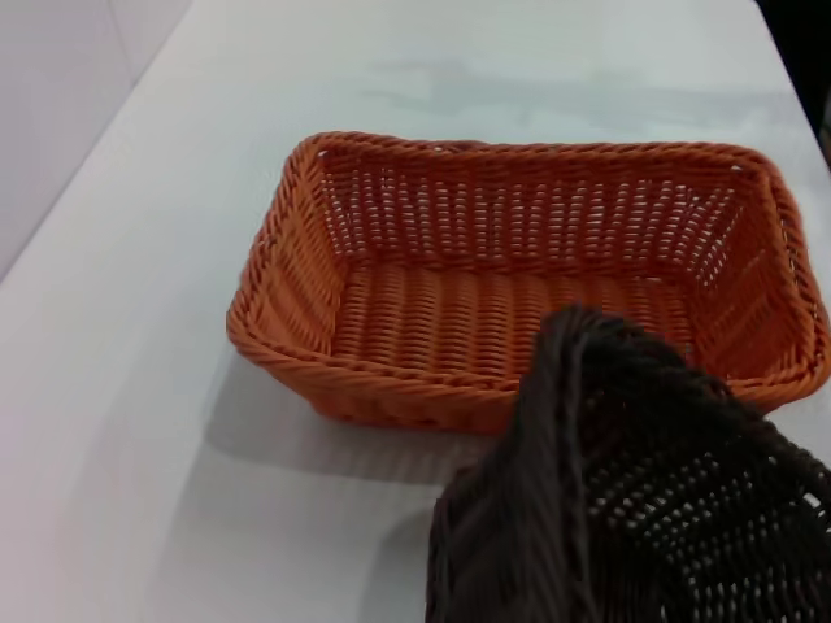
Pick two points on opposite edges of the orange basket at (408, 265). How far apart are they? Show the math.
True span ≈ 31.2 cm
Edge pixels: (241, 277), (818, 294)
Span in the image = sqrt((818 - 241)^2 + (294 - 277)^2) = 577 px
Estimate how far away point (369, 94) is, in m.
0.740
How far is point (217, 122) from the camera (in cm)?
71.4
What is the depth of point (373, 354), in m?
0.509
